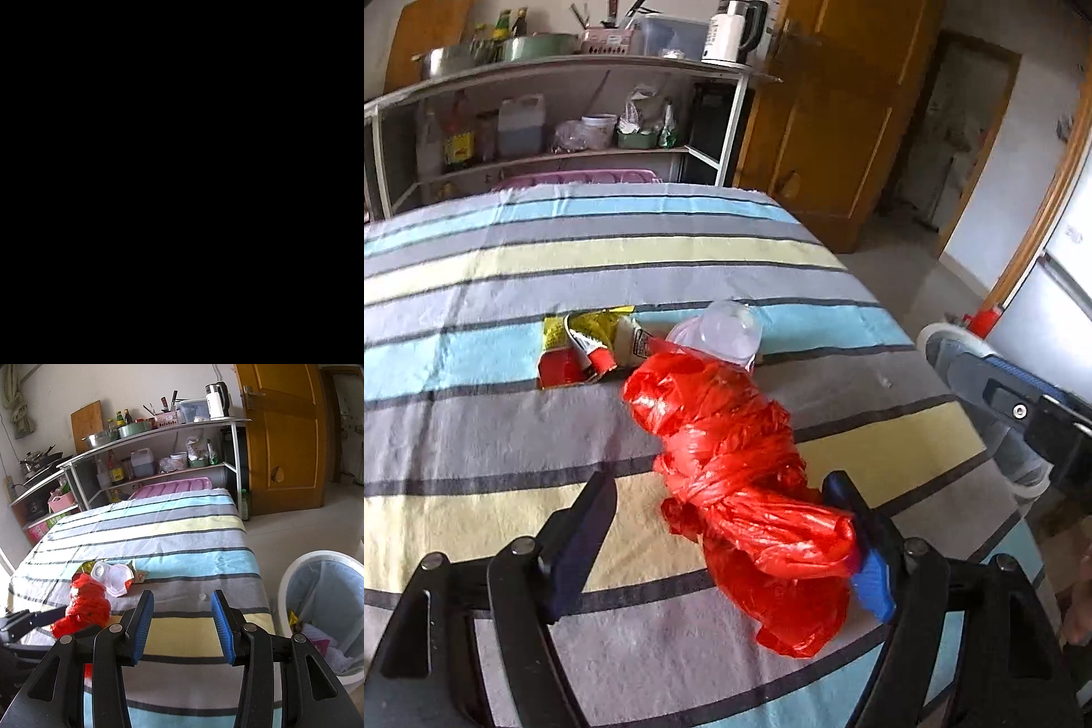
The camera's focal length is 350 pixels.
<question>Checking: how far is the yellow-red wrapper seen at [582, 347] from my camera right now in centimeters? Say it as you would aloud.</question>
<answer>fifteen centimetres</answer>
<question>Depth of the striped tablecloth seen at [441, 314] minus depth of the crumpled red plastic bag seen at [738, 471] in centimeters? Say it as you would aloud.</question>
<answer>seven centimetres</answer>
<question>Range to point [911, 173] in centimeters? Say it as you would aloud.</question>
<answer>two hundred fifty centimetres</answer>
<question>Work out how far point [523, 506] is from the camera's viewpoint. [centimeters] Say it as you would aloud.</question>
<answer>eleven centimetres</answer>
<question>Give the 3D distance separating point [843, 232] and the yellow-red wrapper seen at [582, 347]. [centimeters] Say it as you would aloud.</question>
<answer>one hundred sixty-three centimetres</answer>
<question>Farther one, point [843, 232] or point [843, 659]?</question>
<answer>point [843, 232]</answer>
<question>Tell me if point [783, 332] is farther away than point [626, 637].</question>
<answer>yes</answer>
